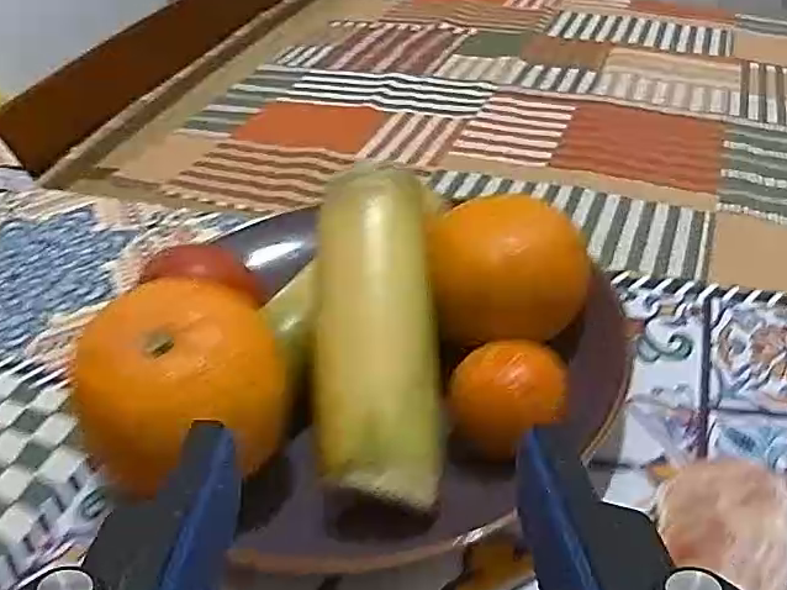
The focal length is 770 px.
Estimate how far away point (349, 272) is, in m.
0.233
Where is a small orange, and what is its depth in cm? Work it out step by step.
Pixel: (506, 390)
Opposite edges: (456, 432), (556, 355)
Apparent size = √((556 − 456)² + (432 − 355)²) = 126 px
Physical size ≈ 3.8 cm
Depth = focal length × physical size / apparent size = 770 × 3.8 / 126 = 23.2 cm
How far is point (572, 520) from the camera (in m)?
0.092
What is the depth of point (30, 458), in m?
0.268
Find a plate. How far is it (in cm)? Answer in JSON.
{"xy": [301, 523], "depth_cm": 21.6}
